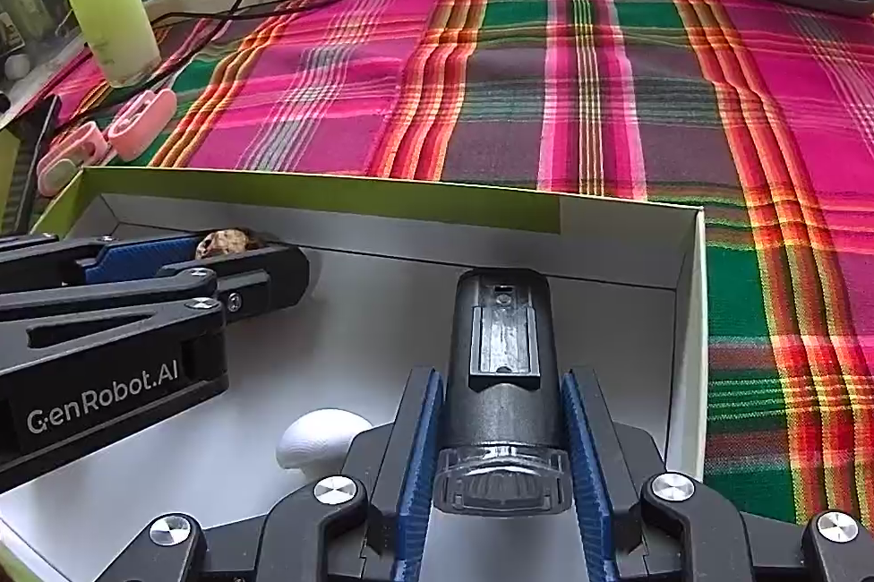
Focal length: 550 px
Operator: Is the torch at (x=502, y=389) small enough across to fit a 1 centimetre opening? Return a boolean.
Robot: false
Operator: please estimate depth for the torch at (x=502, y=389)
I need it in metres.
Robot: 0.110 metres, roughly.
